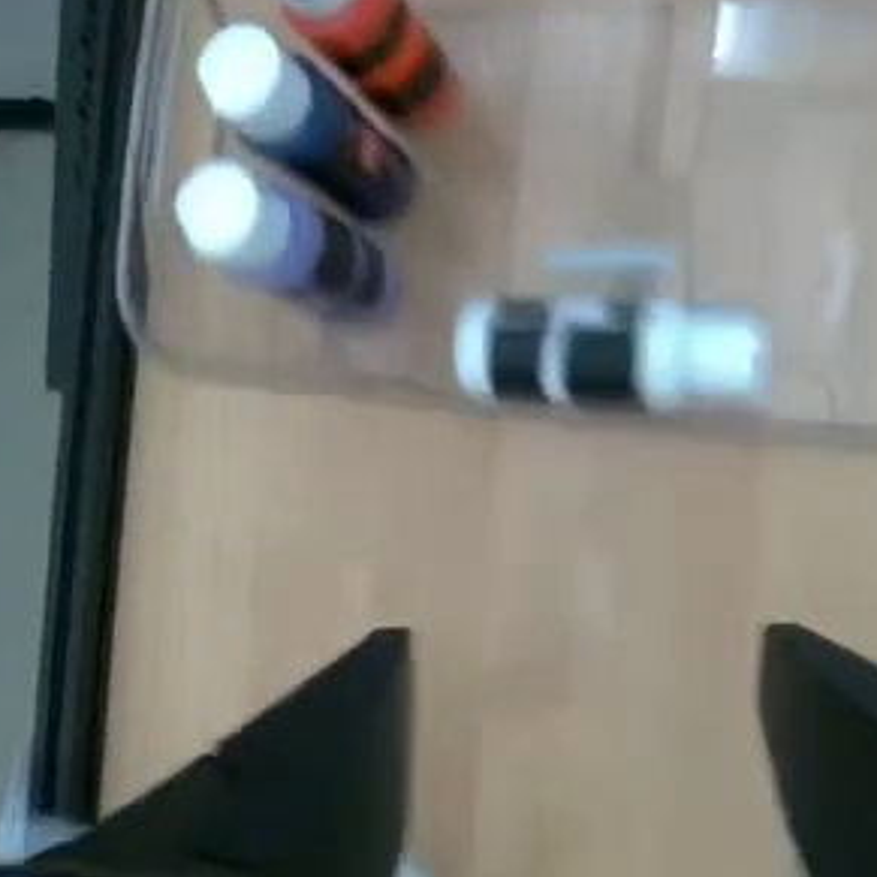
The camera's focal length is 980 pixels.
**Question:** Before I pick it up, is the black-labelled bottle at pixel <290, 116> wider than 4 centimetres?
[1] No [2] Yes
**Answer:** [1] No

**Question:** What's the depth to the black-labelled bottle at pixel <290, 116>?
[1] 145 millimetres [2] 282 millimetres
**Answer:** [2] 282 millimetres

